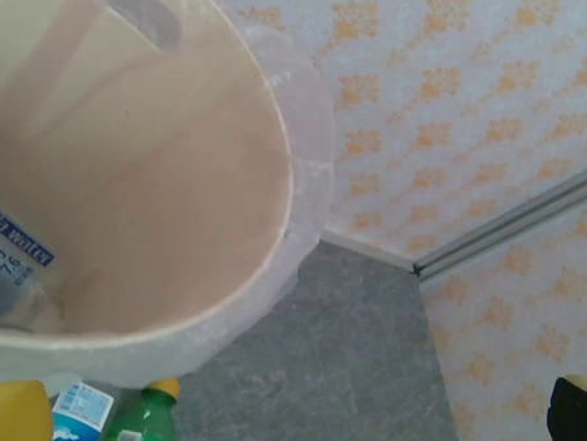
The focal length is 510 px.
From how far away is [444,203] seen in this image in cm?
81.1

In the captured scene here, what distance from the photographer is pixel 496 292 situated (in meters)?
0.858

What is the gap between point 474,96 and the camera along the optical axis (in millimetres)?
618

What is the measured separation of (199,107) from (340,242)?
1.684 feet

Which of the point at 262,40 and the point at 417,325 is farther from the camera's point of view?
the point at 417,325

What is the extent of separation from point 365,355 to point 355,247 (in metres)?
0.190

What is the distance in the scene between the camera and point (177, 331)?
0.617 feet

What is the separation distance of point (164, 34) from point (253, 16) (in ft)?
0.589

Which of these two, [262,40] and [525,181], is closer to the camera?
[262,40]

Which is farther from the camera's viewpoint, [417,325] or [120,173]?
[417,325]

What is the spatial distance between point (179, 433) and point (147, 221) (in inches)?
8.95

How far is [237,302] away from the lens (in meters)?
0.213

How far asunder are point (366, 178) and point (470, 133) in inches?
6.01

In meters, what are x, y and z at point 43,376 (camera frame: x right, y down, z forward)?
(-0.088, 0.055, 0.178)

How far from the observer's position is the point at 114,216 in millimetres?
409

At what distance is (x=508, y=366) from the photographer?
2.648 feet

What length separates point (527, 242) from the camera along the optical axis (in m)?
0.838

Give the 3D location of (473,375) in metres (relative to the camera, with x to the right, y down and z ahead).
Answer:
(0.298, 0.256, 0.848)

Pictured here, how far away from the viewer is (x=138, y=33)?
13.36 inches

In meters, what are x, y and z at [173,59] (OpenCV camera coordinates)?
(-0.081, -0.108, 0.340)

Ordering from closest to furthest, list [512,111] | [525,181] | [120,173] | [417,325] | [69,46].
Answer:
[69,46], [120,173], [512,111], [525,181], [417,325]

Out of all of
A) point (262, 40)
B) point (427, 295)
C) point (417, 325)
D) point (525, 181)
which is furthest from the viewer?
point (427, 295)

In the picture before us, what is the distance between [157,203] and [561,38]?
472mm
